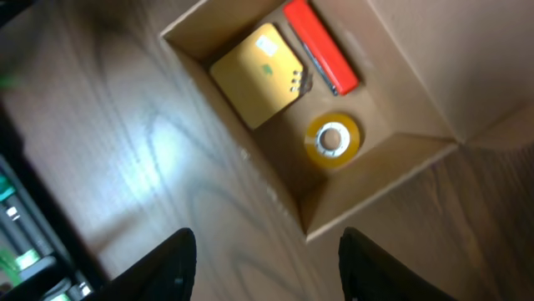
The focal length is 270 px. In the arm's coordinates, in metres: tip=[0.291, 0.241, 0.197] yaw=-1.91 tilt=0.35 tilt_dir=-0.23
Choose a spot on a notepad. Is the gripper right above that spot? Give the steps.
Notepad: pixel (256, 73)
Where the gripper would land: (271, 180)
Error right in the picture ~ -0.017 m
Error up in the picture ~ 0.097 m
Picture right, in the arm's axes = (cos(yaw), sin(yaw)) = (cos(-1.91), sin(-1.91)) = (-0.333, -0.943)
Picture up, in the arm's axes = (-sin(yaw), cos(yaw)) = (0.943, -0.333)
Move = error right * picture right + error up * picture up = -0.017 * (-0.333, -0.943) + 0.097 * (0.943, -0.333) = (0.097, -0.016) m
Goal = tip + move = (0.291, 0.241) + (0.097, -0.016) = (0.388, 0.225) m
Length of the move = sqrt(0.097**2 + (-0.016)**2) = 0.098 m
Lined up (within 0.02 m)? 0.098 >= 0.02, so no
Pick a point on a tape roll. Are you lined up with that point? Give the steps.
Tape roll: pixel (329, 155)
Where the gripper would land: (271, 180)
Error right in the picture ~ 0.059 m
Error up in the picture ~ 0.013 m
Picture right, in the arm's axes = (cos(yaw), sin(yaw)) = (cos(-1.91), sin(-1.91)) = (-0.333, -0.943)
Picture up, in the arm's axes = (-sin(yaw), cos(yaw)) = (0.943, -0.333)
Move = error right * picture right + error up * picture up = 0.059 * (-0.333, -0.943) + 0.013 * (0.943, -0.333) = (-0.007, -0.060) m
Goal = tip + move = (0.291, 0.241) + (-0.007, -0.060) = (0.284, 0.181) m
Length of the move = sqrt((-0.007)**2 + (-0.060)**2) = 0.060 m
Lined up (within 0.02 m)? 0.060 >= 0.02, so no
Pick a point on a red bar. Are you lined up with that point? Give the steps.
Red bar: pixel (310, 30)
Where the gripper would land: (271, 180)
Error right in the picture ~ 0.035 m
Error up in the picture ~ 0.132 m
Picture right, in the arm's axes = (cos(yaw), sin(yaw)) = (cos(-1.91), sin(-1.91)) = (-0.333, -0.943)
Picture up, in the arm's axes = (-sin(yaw), cos(yaw)) = (0.943, -0.333)
Move = error right * picture right + error up * picture up = 0.035 * (-0.333, -0.943) + 0.132 * (0.943, -0.333) = (0.113, -0.077) m
Goal = tip + move = (0.291, 0.241) + (0.113, -0.077) = (0.404, 0.164) m
Length of the move = sqrt(0.113**2 + (-0.077)**2) = 0.137 m
Lined up (within 0.02 m)? 0.137 >= 0.02, so no
